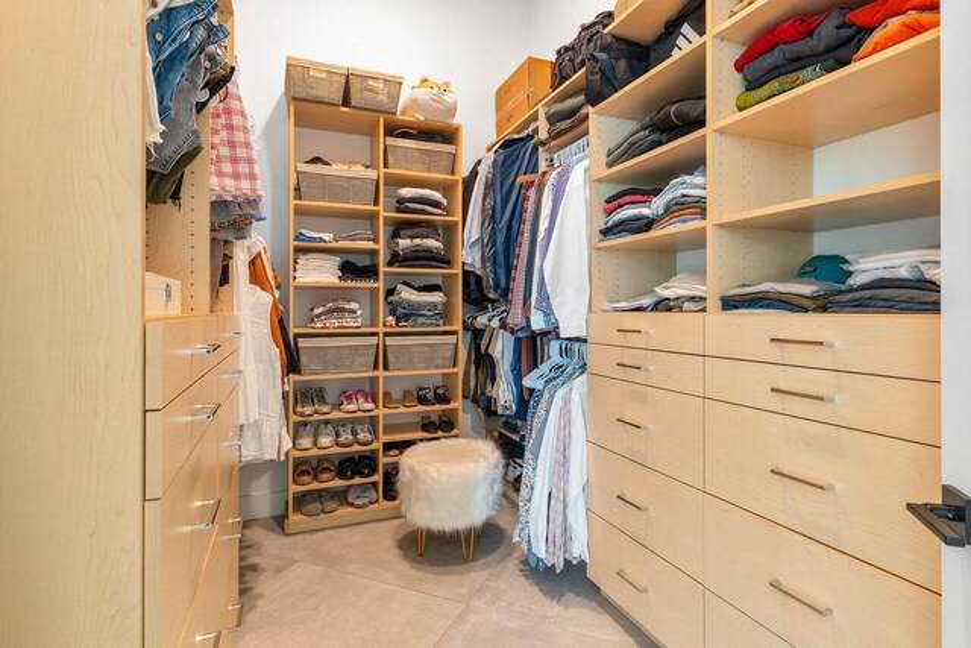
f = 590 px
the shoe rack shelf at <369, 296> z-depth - 2.94 m
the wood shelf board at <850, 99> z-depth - 1.38 m
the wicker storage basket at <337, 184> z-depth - 2.64 m
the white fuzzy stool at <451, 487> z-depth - 2.16 m
